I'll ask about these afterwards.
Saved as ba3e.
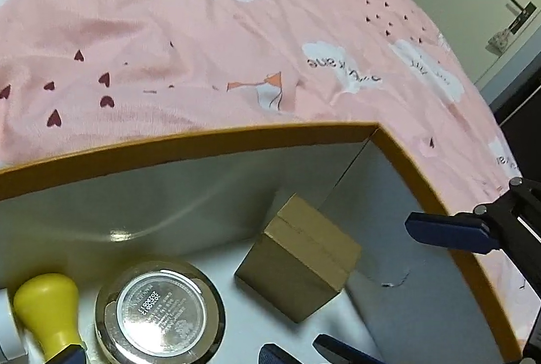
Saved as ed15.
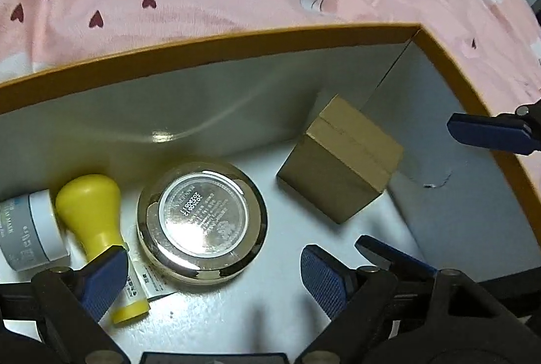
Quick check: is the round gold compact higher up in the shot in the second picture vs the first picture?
yes
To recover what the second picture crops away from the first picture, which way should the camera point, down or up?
up
